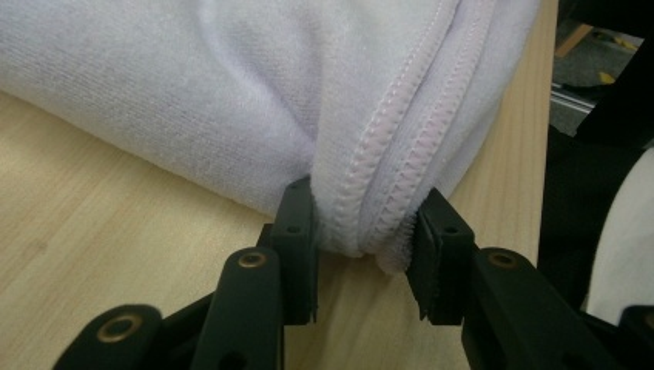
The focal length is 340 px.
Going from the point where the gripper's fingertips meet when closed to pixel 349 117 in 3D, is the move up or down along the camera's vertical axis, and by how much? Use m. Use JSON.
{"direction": "up", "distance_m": 0.023}

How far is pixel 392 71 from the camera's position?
84 millimetres

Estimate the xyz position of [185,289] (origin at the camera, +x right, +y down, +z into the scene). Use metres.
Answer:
(-0.042, 0.031, 0.099)

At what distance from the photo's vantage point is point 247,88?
0.09 meters

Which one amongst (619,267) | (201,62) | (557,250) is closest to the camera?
(201,62)

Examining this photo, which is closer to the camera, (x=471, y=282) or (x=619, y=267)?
(x=471, y=282)

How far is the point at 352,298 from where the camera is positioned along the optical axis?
10.4cm

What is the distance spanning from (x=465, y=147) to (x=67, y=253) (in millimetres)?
125

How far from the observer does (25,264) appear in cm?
9.7

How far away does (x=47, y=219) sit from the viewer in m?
0.10

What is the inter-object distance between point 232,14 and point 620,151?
26.2 centimetres

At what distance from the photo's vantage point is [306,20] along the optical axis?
9.4 centimetres

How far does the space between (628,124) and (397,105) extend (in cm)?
37.3

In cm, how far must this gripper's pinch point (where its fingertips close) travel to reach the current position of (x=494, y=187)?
5.6

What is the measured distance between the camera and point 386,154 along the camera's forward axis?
82 mm

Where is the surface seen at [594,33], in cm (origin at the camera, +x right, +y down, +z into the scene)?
(103.5, -58.2, 127.4)

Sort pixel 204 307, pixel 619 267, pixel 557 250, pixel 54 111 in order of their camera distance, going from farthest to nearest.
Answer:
pixel 557 250, pixel 619 267, pixel 54 111, pixel 204 307

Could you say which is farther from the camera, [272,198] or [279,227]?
[272,198]

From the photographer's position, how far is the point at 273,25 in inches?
3.74

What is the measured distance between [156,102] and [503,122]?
13.5cm

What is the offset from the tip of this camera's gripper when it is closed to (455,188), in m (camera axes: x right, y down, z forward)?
(0.036, -0.005, 0.008)

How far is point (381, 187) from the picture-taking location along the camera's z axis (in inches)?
3.25

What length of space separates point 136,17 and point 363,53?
65 mm

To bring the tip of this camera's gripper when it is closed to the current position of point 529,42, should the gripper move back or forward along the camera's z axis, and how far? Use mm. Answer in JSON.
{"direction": "forward", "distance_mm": 58}

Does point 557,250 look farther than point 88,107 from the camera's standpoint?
Yes

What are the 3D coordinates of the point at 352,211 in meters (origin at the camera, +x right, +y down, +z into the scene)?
(0.007, 0.007, 0.082)

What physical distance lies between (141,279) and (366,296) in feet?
0.22
